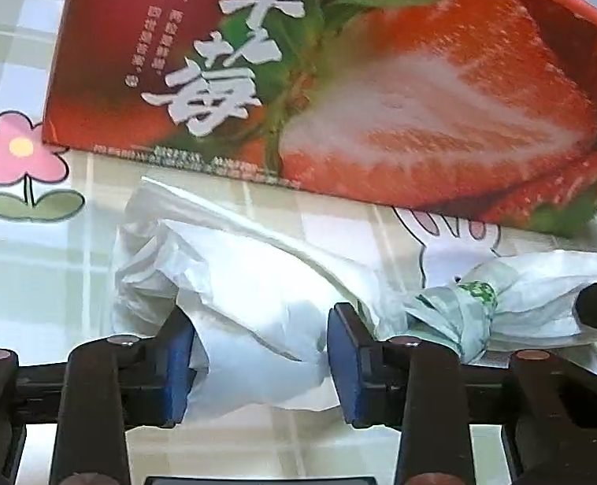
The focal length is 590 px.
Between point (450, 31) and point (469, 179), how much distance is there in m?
0.09

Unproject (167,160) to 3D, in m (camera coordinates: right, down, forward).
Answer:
(-0.050, -0.031, 0.218)

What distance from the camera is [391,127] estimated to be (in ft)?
0.73

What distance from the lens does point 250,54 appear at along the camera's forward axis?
18.6cm

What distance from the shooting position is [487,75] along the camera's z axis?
210 mm

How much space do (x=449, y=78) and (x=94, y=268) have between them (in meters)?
0.14

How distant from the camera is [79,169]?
0.20 metres

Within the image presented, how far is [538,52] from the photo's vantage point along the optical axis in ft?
0.68

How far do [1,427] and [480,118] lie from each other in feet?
0.69

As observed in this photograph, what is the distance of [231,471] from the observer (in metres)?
0.16

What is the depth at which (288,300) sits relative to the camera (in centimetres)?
14.1

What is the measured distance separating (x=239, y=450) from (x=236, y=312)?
0.06 metres

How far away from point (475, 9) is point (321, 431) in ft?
0.49

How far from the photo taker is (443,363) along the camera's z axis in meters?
0.10

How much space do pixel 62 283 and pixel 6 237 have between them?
0.03 metres

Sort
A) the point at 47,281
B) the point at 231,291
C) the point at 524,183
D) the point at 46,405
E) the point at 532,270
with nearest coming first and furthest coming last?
the point at 46,405, the point at 231,291, the point at 47,281, the point at 532,270, the point at 524,183

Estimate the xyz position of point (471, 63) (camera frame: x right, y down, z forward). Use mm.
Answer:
(66, -65, 204)

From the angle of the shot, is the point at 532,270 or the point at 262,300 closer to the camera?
the point at 262,300

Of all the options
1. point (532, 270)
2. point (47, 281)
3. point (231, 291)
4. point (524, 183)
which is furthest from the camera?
point (524, 183)

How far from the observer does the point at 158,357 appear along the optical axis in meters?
0.10

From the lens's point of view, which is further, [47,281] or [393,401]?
[47,281]

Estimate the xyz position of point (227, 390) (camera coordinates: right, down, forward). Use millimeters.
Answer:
(-17, 36, 137)

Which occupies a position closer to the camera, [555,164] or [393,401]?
[393,401]
